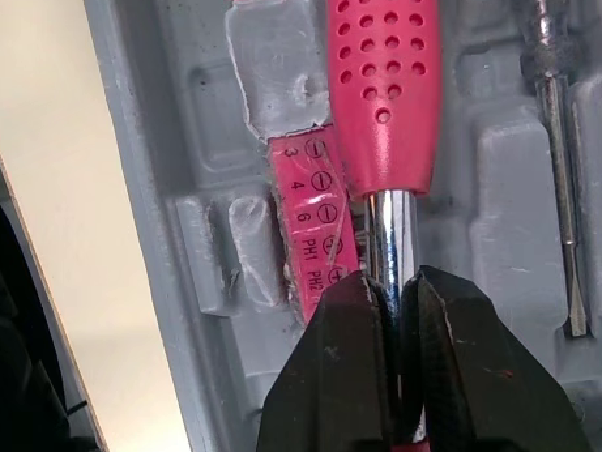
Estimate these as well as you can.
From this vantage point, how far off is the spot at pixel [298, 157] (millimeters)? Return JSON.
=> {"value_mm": 120}
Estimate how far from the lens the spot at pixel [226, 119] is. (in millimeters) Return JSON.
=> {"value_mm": 132}
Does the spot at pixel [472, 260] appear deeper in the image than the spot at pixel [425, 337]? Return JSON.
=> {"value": true}
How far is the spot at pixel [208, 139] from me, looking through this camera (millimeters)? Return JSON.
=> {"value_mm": 133}
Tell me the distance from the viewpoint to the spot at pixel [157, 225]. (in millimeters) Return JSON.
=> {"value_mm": 130}
